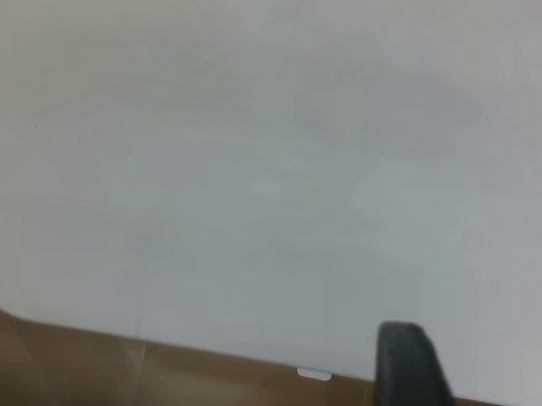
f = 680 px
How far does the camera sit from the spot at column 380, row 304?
about 15.6 inches
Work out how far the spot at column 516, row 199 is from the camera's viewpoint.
about 16.4 inches
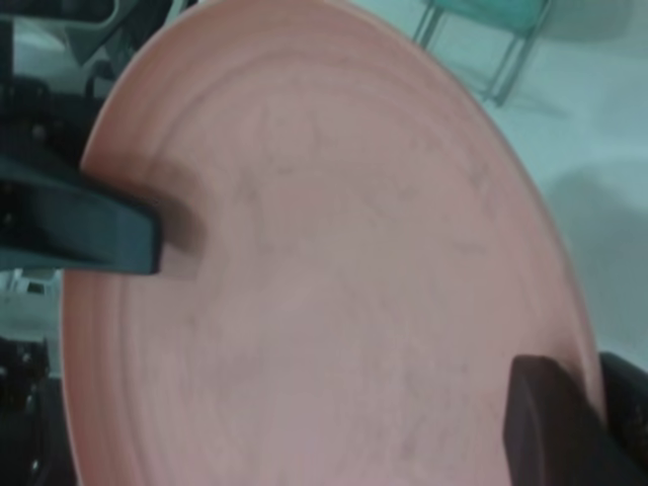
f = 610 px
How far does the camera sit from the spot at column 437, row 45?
about 15.7 inches
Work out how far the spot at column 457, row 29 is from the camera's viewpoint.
about 15.3 inches
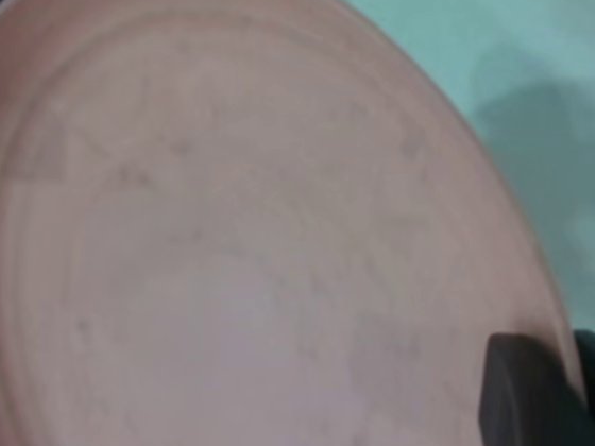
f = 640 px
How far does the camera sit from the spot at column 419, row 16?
about 12.3 inches
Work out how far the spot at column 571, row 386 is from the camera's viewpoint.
about 4.1 inches
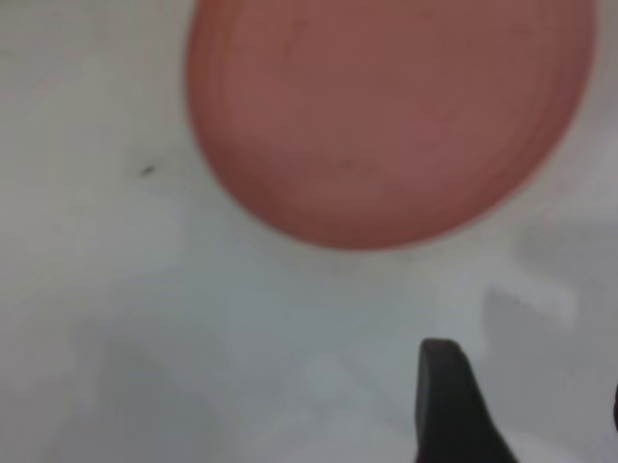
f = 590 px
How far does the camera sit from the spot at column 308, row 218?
about 12.2 inches
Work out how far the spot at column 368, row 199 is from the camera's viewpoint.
about 11.8 inches
